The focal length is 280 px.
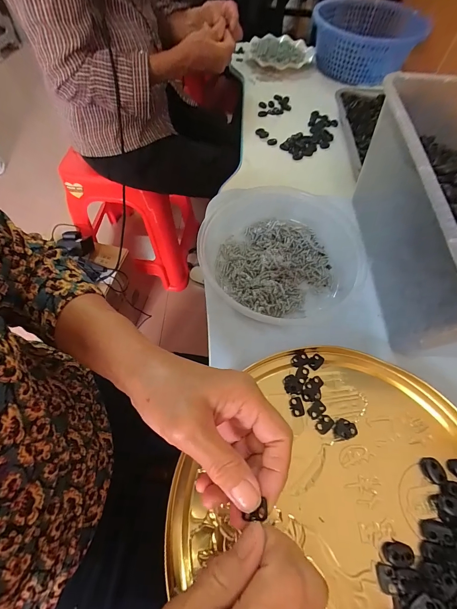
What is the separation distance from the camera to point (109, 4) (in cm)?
55.8

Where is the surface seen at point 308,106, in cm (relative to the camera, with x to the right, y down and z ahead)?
(18.0, -45.1, 64.4)

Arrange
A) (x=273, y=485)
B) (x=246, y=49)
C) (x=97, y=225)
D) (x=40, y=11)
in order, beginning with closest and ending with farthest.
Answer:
(x=273, y=485), (x=40, y=11), (x=246, y=49), (x=97, y=225)

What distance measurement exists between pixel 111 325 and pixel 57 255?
126 mm

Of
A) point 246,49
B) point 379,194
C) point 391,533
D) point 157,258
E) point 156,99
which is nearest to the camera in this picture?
point 391,533

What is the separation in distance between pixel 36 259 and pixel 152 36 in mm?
632

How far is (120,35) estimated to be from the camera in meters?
0.577

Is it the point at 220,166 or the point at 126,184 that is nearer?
the point at 220,166

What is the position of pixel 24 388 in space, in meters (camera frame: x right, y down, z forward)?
(-0.162, 0.067, 0.224)

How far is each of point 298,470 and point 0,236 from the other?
341 millimetres

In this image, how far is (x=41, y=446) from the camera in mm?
251

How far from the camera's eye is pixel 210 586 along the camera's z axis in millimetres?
150

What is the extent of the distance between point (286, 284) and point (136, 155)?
52.1cm

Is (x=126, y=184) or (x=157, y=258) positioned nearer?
(x=126, y=184)

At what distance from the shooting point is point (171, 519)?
0.229 metres

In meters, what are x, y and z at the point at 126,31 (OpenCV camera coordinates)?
(-0.212, -0.565, 0.577)

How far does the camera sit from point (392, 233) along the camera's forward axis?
0.358 m

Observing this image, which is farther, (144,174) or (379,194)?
(144,174)

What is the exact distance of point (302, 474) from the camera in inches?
10.22

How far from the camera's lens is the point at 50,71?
514 mm

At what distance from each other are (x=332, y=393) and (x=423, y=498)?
0.111 meters

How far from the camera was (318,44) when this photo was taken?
693 millimetres

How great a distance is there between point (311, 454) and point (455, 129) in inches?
17.49
